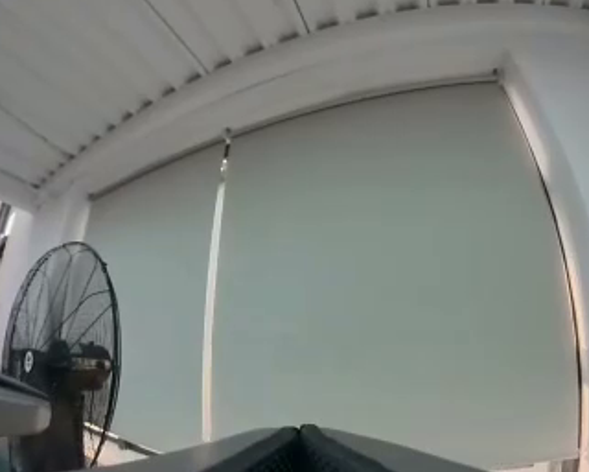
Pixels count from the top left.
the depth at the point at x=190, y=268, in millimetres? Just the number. 1761
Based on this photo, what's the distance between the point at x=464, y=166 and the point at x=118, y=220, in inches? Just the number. 105.5
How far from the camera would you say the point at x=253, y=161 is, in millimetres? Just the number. 1910
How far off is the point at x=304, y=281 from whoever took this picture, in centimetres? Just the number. 142.7
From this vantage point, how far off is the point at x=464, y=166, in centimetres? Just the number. 134.8
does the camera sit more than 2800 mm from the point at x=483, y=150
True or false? False
